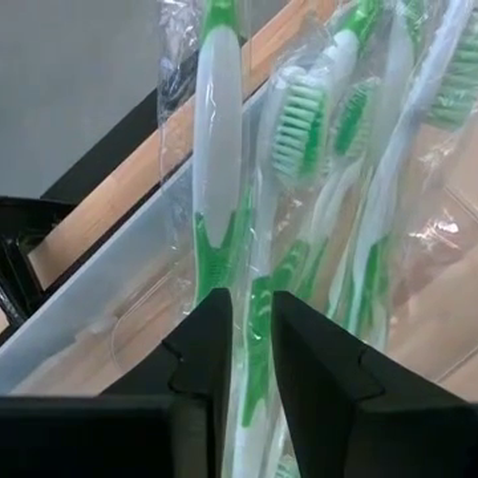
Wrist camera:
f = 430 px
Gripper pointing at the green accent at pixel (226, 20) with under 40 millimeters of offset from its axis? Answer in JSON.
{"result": false}
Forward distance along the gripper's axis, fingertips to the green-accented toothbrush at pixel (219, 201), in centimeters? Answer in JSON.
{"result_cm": 2.6}
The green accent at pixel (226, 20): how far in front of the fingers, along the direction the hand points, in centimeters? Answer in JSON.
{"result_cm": 2.0}
